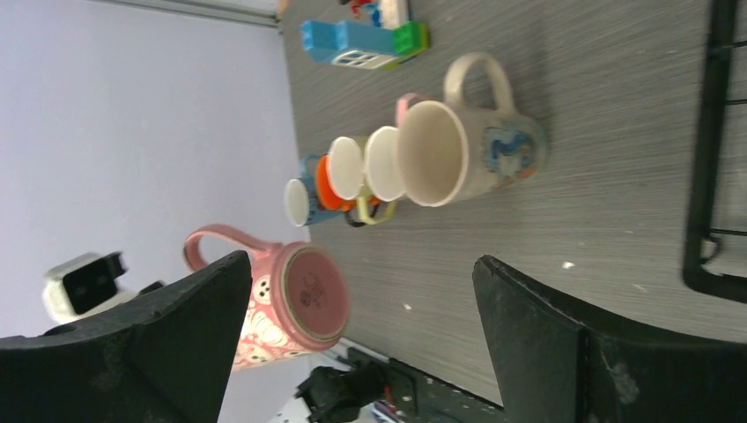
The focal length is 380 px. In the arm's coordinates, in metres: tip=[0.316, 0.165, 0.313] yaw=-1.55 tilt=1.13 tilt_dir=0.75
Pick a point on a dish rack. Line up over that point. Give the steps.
Dish rack: pixel (720, 285)
Spot straight below the gripper: (653, 209)
Offset right in the picture ≈ 0.059 m
Offset up in the picture ≈ -0.041 m
Picture right, in the arm's axes = (cos(yaw), sin(yaw)) = (cos(-1.55), sin(-1.55)) = (0.021, -1.000)
Picture up, in the arm's axes = (-sin(yaw), cos(yaw)) = (1.000, 0.021)
Move = offset right · picture right + offset up · picture up = 0.059 · (0.021, -1.000) + (-0.041) · (1.000, 0.021) = (-0.040, -0.060) m
Target = tip + move = (0.316, 0.165) + (-0.040, -0.060) = (0.276, 0.105) m
Distance to move = √((-0.040)² + (-0.060)²) = 0.072 m
Lined up to begin with (within 0.02 m)? 0.072 ≥ 0.02, so no
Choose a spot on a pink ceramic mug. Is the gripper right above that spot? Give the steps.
Pink ceramic mug: pixel (299, 301)
Spot straight below the gripper: (653, 209)
Offset right in the picture ≈ -0.112 m
Offset up in the picture ≈ -0.057 m
Picture right, in the arm's axes = (cos(yaw), sin(yaw)) = (cos(-1.55), sin(-1.55)) = (0.021, -1.000)
Picture up, in the arm's axes = (-sin(yaw), cos(yaw)) = (1.000, 0.021)
Move = offset right · picture right + offset up · picture up = -0.112 · (0.021, -1.000) + (-0.057) · (1.000, 0.021) = (-0.059, 0.111) m
Target = tip + move = (0.316, 0.165) + (-0.059, 0.111) = (0.257, 0.276) m
Distance to move = √((-0.059)² + 0.111²) = 0.126 m
Lined up (within 0.02 m)? 0.126 ≥ 0.02, so no
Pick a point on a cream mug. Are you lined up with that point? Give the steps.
Cream mug: pixel (470, 149)
Spot straight below the gripper: (653, 209)
Offset right in the picture ≈ -0.085 m
Offset up in the picture ≈ 0.049 m
Picture right, in the arm's axes = (cos(yaw), sin(yaw)) = (cos(-1.55), sin(-1.55)) = (0.021, -1.000)
Picture up, in the arm's axes = (-sin(yaw), cos(yaw)) = (1.000, 0.021)
Move = offset right · picture right + offset up · picture up = -0.085 · (0.021, -1.000) + 0.049 · (1.000, 0.021) = (0.047, 0.086) m
Target = tip + move = (0.316, 0.165) + (0.047, 0.086) = (0.363, 0.251) m
Distance to move = √(0.047² + 0.086²) = 0.098 m
Lined up (within 0.02 m)? 0.098 ≥ 0.02, so no
